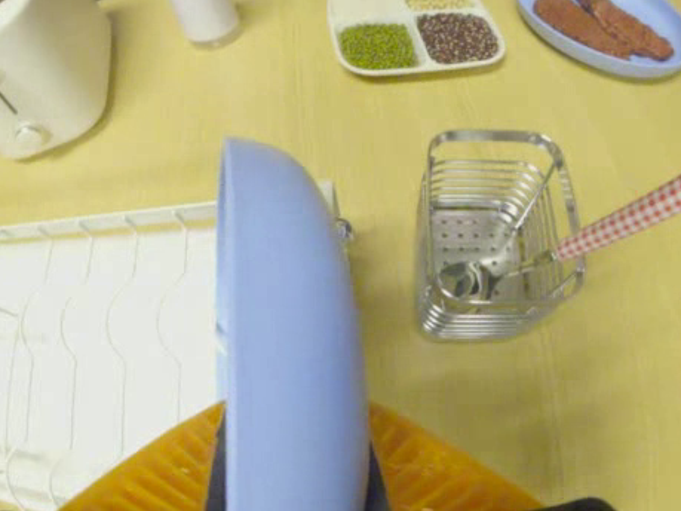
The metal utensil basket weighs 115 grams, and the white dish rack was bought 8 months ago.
Input: How much distance separates the camera from the cream toaster seen at [20, 54] in centimeters? Answer in JSON.
Output: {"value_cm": 30.1}
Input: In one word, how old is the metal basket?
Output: Unknown
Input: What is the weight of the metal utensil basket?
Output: 115 grams
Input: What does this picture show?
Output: A gripper holds a light blue dish over a white rack on a light wooden table, with a metal utensil basket, a divided tray of beans and a plate of food nearby.
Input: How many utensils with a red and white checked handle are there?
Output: There is one utensil with a red and white checked handle.
Input: What's the camera's distance to the light blue plate seen at [287, 367] in centimeters? Answer in JSON.
Output: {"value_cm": 8.6}
